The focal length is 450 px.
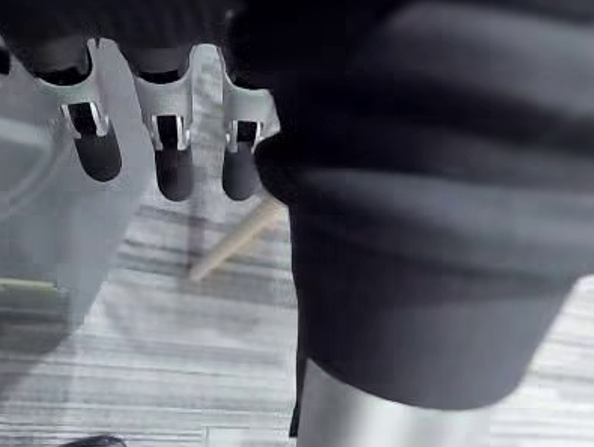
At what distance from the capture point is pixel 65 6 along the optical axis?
81 mm

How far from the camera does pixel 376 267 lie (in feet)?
0.211

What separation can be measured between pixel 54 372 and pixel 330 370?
0.543m

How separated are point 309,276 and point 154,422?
1.815 ft

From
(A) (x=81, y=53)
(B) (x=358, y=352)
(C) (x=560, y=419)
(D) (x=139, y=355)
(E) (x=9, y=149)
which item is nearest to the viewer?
(B) (x=358, y=352)

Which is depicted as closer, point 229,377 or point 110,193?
point 110,193

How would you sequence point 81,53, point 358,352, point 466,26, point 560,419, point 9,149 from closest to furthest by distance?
point 466,26
point 358,352
point 81,53
point 9,149
point 560,419

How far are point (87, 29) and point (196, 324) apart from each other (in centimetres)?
56.2

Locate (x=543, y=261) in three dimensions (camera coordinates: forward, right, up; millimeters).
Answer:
(59, 31, -5)

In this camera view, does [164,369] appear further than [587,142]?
Yes

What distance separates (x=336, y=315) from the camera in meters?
0.072

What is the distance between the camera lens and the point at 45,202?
1.003 feet

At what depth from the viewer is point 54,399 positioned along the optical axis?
498 millimetres

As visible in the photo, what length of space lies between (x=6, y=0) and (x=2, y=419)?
540mm

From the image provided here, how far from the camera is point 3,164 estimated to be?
0.858 ft

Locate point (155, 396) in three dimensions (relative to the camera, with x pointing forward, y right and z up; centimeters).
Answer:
(55.0, -18.0, -22.0)

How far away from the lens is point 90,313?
21.61 inches

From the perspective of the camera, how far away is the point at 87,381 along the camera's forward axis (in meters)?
0.521

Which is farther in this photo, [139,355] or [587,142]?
[139,355]

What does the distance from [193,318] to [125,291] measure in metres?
0.098

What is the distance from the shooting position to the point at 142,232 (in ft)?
2.039

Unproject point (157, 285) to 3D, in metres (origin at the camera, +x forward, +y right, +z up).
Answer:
(0.605, -0.193, -0.086)

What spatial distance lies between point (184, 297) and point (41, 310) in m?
0.179
